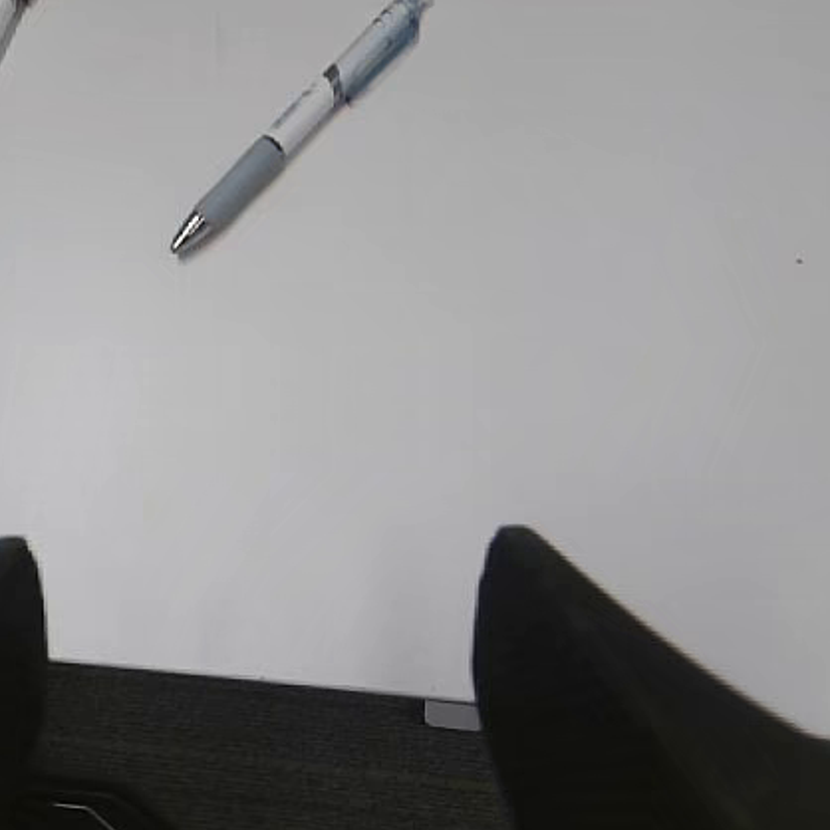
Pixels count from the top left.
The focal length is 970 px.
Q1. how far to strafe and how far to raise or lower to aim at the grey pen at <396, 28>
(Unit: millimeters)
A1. right by 55 / up by 50

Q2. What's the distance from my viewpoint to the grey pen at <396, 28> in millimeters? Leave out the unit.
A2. 363

